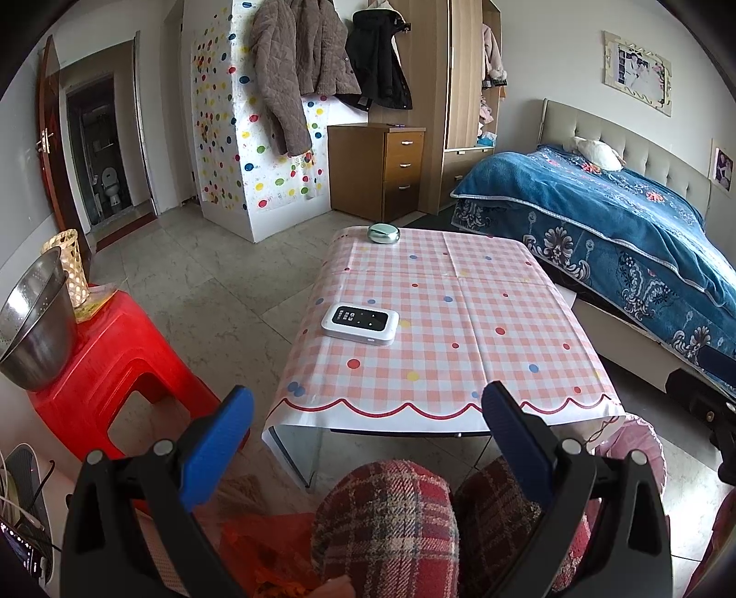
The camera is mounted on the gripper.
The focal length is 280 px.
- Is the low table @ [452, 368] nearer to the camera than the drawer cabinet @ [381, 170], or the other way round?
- The low table
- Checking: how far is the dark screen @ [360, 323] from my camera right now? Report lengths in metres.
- About 0.36m
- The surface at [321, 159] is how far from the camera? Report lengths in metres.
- About 1.57m
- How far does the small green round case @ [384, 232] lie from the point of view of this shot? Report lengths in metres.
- About 0.56m
